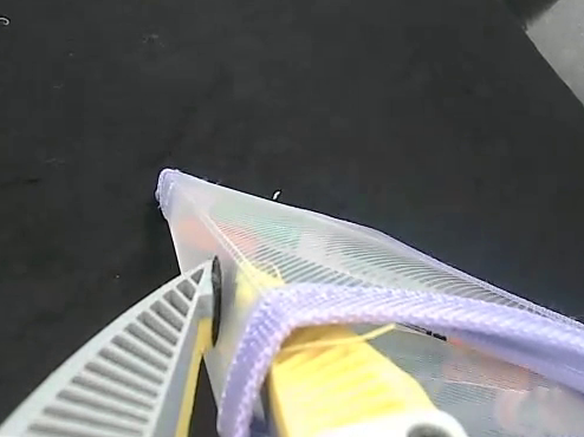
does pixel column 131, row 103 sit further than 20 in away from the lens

Nope

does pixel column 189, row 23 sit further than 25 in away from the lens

Nope

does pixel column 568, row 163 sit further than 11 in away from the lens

Yep

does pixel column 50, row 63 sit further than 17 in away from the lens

Nope

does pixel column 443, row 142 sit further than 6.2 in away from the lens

Yep

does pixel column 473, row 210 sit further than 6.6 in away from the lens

Yep

